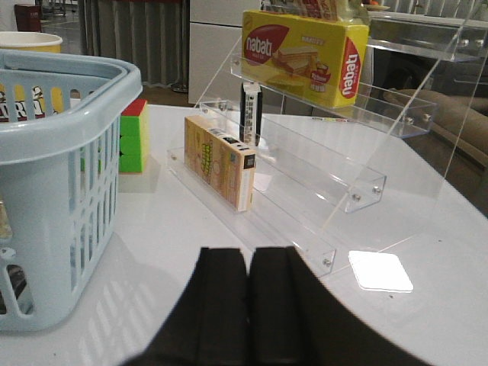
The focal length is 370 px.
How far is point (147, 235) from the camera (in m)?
0.432
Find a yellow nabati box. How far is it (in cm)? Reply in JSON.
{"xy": [307, 57], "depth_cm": 45.0}
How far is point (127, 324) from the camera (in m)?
0.320
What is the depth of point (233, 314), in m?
0.082
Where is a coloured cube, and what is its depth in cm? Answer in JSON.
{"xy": [134, 121], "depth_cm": 52.7}
